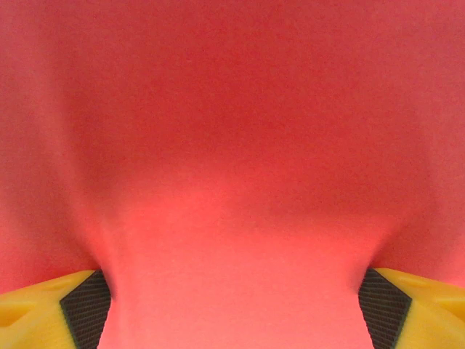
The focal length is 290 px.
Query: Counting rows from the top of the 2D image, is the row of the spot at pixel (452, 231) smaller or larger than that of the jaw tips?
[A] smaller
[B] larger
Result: A
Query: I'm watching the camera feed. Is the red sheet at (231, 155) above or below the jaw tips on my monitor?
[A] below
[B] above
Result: B
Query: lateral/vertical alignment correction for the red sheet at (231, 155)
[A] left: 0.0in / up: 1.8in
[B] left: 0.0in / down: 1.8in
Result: A
